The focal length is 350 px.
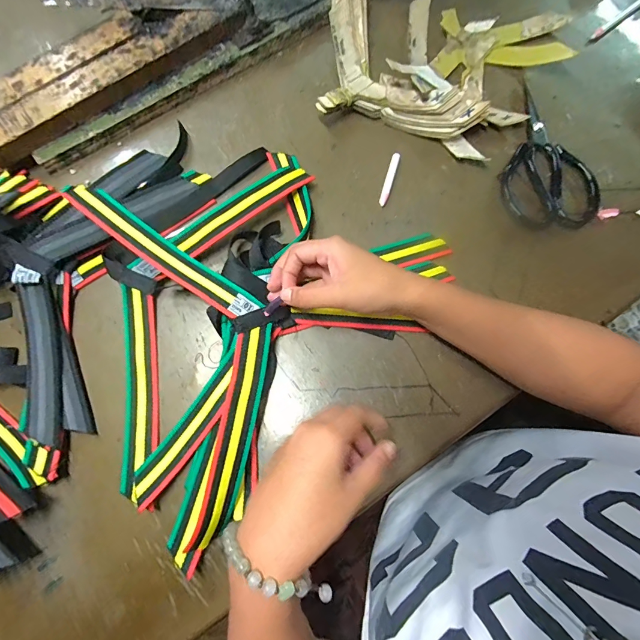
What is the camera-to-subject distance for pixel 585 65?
1.394ft

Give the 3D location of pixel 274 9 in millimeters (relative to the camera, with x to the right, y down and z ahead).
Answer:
(-55, -376, 430)

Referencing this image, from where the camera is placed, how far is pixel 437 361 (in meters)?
0.348

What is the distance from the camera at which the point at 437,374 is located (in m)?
0.346

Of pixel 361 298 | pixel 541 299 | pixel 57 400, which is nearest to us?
pixel 361 298

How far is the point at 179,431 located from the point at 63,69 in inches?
15.72

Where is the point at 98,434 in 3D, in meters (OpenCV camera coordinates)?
(-0.206, 0.107, 0.330)

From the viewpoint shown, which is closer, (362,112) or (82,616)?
(82,616)

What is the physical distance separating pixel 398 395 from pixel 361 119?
315 mm

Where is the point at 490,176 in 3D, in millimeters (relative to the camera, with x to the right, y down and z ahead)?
(191, -161, 397)

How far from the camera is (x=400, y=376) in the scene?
13.69 inches

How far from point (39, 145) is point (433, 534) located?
53.9 cm

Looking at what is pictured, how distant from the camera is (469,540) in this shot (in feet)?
0.790

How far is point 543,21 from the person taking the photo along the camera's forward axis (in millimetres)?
442

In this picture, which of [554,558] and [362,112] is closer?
[554,558]

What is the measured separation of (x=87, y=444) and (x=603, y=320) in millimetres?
519

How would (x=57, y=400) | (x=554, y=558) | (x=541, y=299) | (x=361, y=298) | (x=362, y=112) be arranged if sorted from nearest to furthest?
(x=554, y=558), (x=361, y=298), (x=57, y=400), (x=541, y=299), (x=362, y=112)

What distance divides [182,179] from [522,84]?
41.0cm

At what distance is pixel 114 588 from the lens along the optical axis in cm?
30.4

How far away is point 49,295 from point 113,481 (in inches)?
7.41

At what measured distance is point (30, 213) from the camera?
36.0cm

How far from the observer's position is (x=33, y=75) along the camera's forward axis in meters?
0.374

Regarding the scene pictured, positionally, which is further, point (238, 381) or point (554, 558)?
point (238, 381)
